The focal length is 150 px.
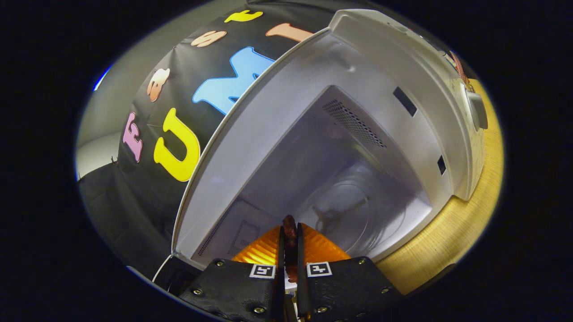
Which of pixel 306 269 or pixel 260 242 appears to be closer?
pixel 306 269

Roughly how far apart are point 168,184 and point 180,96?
19.71 inches

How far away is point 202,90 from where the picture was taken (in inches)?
17.37

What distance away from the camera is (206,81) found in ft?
1.42

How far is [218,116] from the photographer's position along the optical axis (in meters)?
0.47

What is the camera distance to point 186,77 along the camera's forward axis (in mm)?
420

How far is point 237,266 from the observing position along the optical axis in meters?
0.06

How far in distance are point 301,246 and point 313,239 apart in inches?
0.67

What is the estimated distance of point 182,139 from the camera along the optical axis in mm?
499

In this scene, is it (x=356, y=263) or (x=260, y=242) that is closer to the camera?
(x=356, y=263)

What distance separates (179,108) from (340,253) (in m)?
0.76

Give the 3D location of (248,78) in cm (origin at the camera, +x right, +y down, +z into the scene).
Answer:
(-16.0, -37.6, 43.0)

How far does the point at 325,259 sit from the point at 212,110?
60.2cm

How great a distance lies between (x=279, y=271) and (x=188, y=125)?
2.156 feet

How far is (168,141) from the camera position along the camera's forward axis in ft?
1.64

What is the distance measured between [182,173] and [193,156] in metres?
0.12

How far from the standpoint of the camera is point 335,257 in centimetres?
7.5

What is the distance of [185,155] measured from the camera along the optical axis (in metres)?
0.52

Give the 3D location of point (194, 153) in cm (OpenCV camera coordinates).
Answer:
(-40.7, -6.3, 51.4)

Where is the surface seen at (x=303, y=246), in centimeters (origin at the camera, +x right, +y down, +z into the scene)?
(0.8, 6.5, 9.0)
